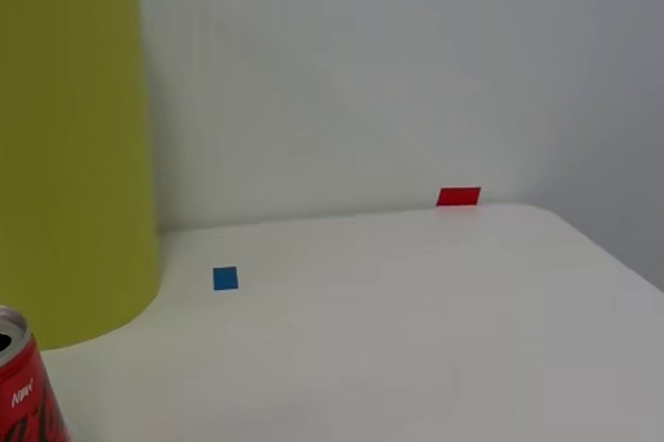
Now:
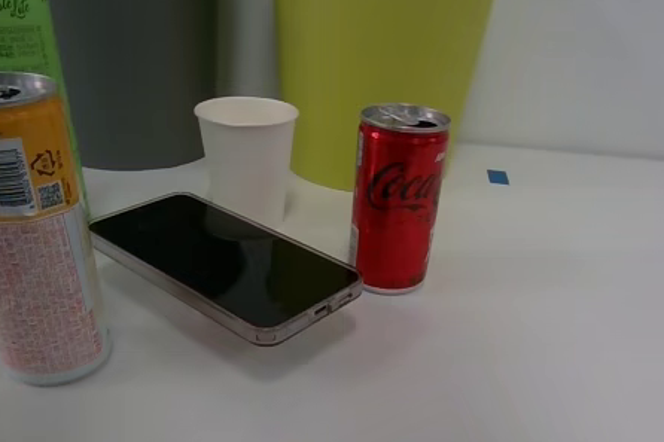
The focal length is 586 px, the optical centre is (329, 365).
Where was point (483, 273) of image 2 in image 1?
out of view
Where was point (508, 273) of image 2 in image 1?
out of view
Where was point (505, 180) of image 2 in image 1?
[233, 282]
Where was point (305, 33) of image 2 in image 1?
out of view
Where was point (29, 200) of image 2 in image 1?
out of view
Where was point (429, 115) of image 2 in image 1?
[1, 321]
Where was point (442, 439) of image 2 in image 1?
out of view
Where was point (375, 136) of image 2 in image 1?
out of view
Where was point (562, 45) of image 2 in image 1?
[266, 105]
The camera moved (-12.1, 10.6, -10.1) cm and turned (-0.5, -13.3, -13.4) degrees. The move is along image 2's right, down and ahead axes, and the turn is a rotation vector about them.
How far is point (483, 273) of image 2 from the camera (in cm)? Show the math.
Match in image 1: out of view, so can't triangulate
Estimated depth ≈ 40.7 cm
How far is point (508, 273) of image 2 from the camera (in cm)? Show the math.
Match in image 1: out of view, so can't triangulate
Estimated depth ≈ 41.1 cm
